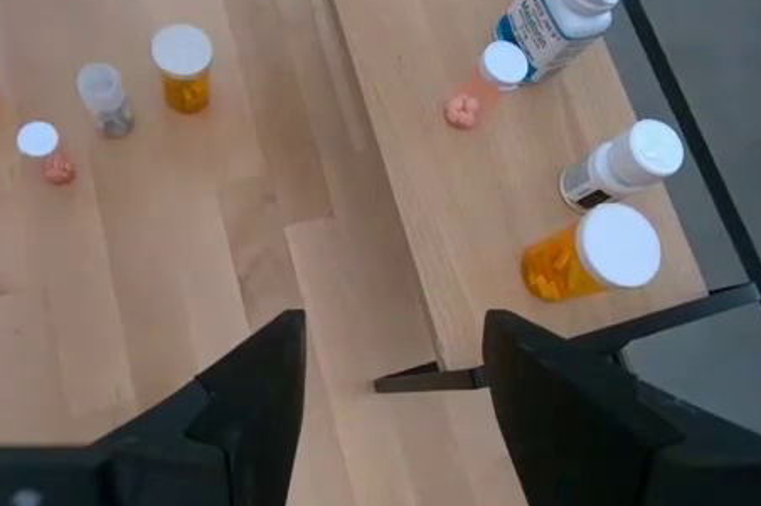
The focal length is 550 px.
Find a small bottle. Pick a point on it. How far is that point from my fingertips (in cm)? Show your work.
Where the fingertips would meet: at (387, 345), depth ≈ 10.9 cm
Small bottle: at (633, 160), depth ≈ 30.3 cm
Forward = object depth − fingertip depth = 30.3 − 10.9 = 19.4 cm
Right of the fingertips ≈ 15.6 cm
Down from the fingertips ≈ -7.0 cm
Total distance = √(forward² + right² + down²) = √(19.4² + 15.6² + (-7.0)²) = 25.9 cm
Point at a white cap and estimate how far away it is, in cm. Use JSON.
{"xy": [618, 247], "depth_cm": 27.4}
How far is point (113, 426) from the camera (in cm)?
40.3
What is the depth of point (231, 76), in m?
0.490
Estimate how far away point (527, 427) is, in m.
0.085
